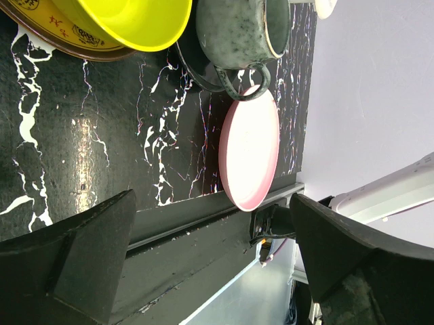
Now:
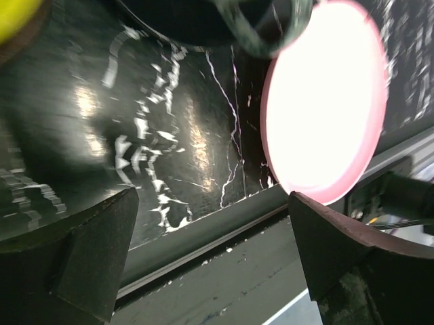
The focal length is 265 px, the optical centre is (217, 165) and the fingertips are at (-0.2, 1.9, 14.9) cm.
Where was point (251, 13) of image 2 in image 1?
[230, 77]
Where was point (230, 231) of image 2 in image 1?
[190, 221]
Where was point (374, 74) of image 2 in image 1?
[273, 136]
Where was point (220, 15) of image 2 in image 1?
[216, 72]
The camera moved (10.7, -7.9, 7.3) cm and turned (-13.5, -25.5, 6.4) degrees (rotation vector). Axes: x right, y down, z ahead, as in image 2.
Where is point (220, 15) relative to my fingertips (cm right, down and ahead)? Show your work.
Same point in image 1: (216, 72)
Lens distortion: small
Without the rotation = (216, 72) rotated by (13.5, 25.5, -6.4) degrees = (333, -28)
Disparity in x = 333 − 220 = 113 px
Pixels from centre = 333 − 217 = 116 px
Depth = (focal length × move right − pixels from centre × move ahead) ÷ disparity = (265 × 10.7 − 116 × 7.3) ÷ 113 = (2835.5 − 846.8) ÷ 113 = 1988.7 ÷ 113 = 17.6 cm
Right of the camera = (x − centre x) × depth ÷ focal length = (220 − 217) × 17.6 ÷ 265 = 0.2 cm
Down from the camera = (y − centre y) × depth ÷ focal length = (15 − 165) × 17.6 ÷ 265 = -10.0 cm
From the fingertips = (right, down, depth) − fingertips = (0.2, -10.0, 17.6) − (-0.2, 1.9, 14.9) = (0.4, -11.9, 2.7) cm
Between the fingers? no
